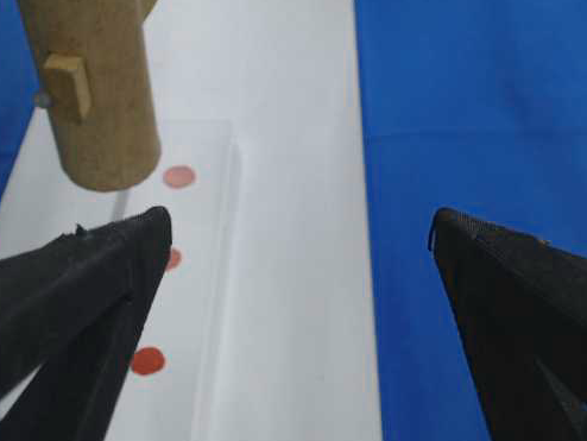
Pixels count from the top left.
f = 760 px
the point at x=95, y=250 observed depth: 5.1in.
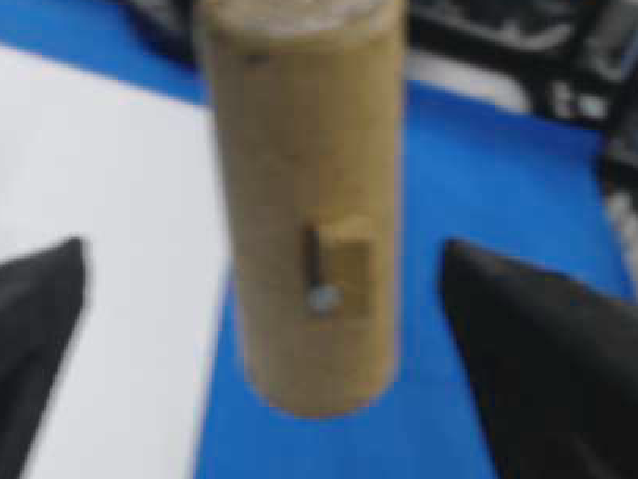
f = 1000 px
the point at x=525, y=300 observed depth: 5.0in.
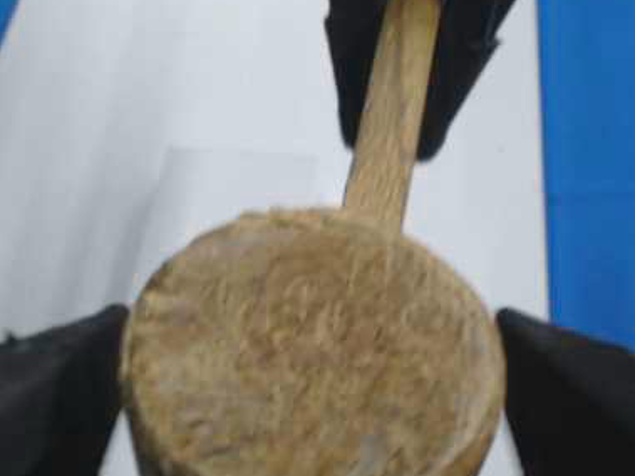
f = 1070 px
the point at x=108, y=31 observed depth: 18.2in.
